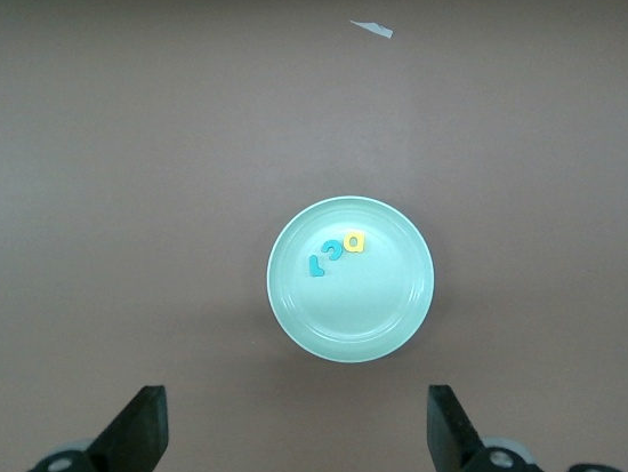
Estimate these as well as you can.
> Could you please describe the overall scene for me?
A pale mint plate sits on a plain brownish-grey surface, holding a few small blue and yellow character-shaped pieces. A small whitish scrap lies farther away, and two dark gripper fingers reach in from the bottom corners.
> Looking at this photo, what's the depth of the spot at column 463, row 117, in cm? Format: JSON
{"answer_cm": 53.5}
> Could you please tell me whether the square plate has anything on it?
The plate is round, and yes, it does.
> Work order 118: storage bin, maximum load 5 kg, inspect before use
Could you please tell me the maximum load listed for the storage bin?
5 kg
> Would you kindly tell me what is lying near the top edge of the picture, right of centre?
It is a small, pale, pointed scrap that looks like paper or tape.
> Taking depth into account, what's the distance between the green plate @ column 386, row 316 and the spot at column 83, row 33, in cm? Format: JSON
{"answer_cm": 52.0}
